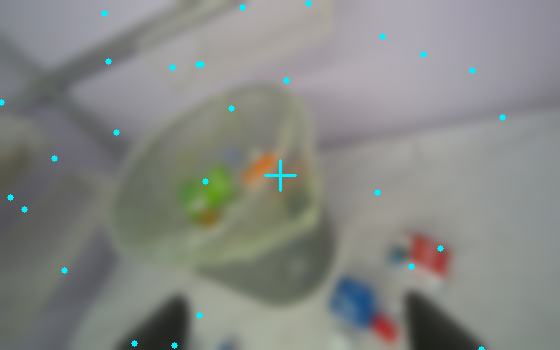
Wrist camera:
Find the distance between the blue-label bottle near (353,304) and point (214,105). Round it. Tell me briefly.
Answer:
Roughly 36 cm in a straight line.
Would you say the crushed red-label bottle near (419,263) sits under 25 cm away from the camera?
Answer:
no
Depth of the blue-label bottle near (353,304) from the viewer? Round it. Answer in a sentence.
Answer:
The depth is 32 cm.
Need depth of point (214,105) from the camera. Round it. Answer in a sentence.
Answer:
It's 39 cm away.
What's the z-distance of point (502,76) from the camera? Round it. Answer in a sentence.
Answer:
The camera is 43 cm from point (502,76).
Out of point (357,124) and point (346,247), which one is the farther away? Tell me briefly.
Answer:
point (357,124)
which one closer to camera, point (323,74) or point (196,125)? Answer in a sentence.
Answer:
The closer one is point (196,125).
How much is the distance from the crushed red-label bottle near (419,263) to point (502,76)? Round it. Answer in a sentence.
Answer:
I get 40 cm.
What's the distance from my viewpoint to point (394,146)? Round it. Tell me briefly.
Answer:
About 53 cm from the camera.
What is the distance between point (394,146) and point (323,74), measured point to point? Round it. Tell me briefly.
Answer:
Estimated: 23 cm.
